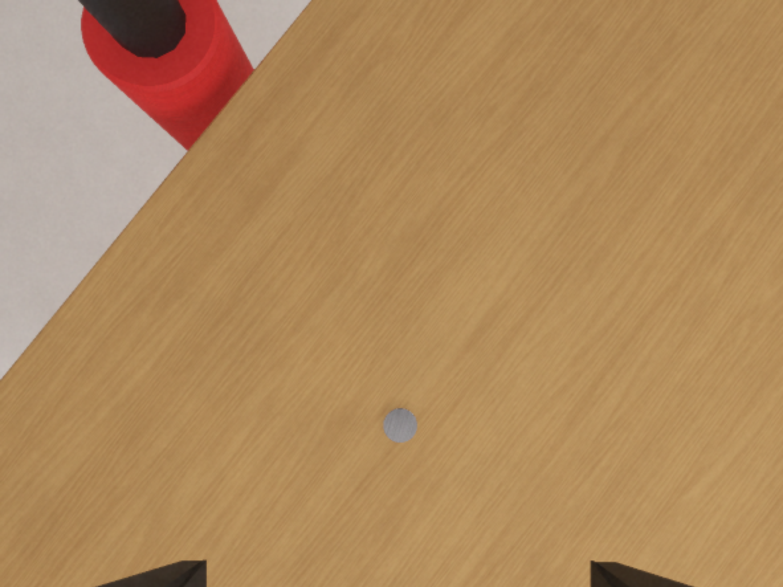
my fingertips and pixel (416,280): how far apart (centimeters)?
about 29.3 centimeters
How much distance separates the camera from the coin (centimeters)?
about 43.0 centimeters
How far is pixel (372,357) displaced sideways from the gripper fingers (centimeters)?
left by 2.0 centimeters
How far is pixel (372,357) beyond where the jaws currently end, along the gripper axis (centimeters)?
about 27.6 centimeters
